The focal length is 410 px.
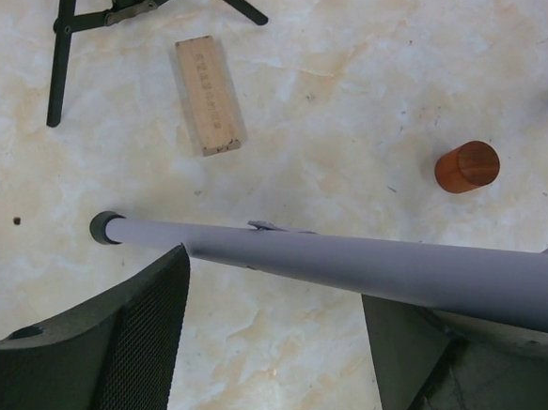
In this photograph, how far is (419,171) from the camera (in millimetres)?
279

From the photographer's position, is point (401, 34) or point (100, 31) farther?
point (401, 34)

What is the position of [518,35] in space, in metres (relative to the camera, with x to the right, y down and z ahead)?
(0.184, -0.128, 0.303)

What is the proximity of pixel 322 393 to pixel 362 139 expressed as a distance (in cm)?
16.7

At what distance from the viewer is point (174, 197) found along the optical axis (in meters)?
0.260

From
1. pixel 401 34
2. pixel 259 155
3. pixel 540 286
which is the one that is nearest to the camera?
pixel 540 286

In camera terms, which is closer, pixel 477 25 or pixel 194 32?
pixel 194 32

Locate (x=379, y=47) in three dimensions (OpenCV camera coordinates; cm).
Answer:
(7.5, -11.3, 29.0)

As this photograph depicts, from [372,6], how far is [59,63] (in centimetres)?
21.5

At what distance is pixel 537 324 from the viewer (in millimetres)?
79

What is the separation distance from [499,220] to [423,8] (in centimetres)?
16.4

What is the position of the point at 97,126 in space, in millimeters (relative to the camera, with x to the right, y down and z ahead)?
(-115, -51, 262)

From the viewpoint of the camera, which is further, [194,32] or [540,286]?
[194,32]

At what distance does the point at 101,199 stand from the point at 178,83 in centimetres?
9.1

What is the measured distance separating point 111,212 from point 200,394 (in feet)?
0.407

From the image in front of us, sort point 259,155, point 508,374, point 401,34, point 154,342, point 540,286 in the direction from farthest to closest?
point 401,34
point 259,155
point 154,342
point 540,286
point 508,374

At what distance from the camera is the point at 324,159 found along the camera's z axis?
27.3 centimetres

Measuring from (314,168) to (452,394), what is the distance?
207 mm

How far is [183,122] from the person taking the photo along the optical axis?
268 mm

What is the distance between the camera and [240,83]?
0.276 metres

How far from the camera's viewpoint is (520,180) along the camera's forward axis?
0.934 ft

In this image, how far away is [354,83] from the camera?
28.4cm

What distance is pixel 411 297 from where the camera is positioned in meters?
0.096
